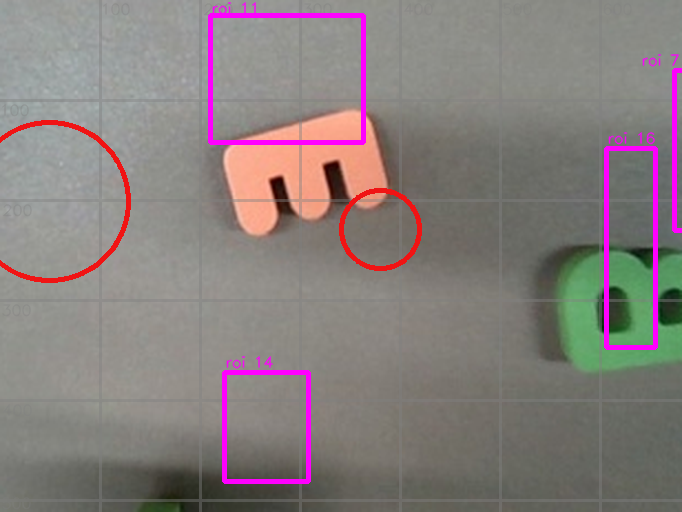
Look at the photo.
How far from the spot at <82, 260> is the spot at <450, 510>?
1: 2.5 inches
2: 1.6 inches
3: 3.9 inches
3
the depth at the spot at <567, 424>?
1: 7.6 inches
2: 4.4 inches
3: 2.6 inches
1
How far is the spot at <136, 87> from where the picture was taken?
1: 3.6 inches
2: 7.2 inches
2
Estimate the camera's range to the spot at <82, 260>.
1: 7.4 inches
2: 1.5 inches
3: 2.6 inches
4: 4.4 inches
1
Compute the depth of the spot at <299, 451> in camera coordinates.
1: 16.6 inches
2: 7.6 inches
2
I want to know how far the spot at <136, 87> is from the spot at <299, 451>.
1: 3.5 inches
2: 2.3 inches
1
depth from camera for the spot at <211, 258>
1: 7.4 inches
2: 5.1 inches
1
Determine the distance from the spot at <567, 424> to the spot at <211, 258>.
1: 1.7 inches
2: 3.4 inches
2
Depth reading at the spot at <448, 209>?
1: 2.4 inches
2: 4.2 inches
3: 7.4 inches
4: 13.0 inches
3
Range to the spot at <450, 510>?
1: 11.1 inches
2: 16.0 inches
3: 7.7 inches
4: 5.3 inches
3
